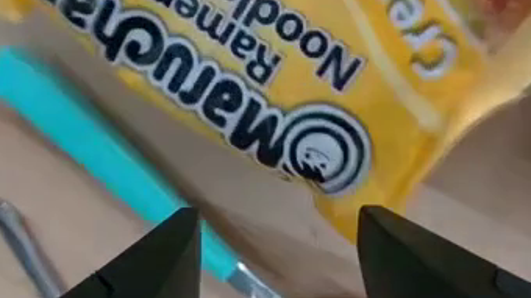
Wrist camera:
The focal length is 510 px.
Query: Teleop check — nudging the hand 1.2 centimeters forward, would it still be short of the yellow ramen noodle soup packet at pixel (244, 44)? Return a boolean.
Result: True
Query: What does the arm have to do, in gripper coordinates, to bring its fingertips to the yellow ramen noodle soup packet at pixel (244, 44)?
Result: Left: 1.0 centimeters, up: 3.6 centimeters, forward: 2.6 centimeters
